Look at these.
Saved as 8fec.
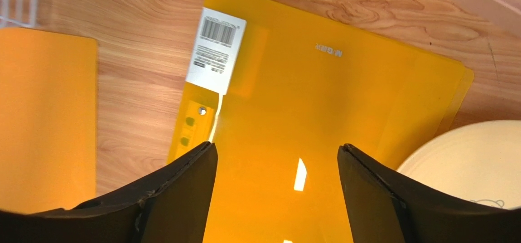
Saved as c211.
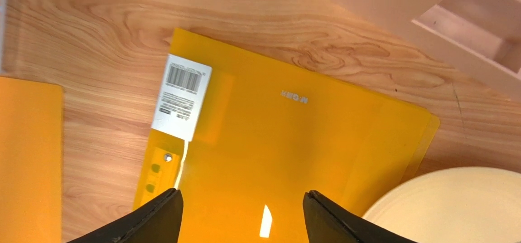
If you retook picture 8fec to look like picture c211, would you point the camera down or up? up
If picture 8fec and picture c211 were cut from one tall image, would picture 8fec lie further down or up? down
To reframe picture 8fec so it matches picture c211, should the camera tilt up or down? up
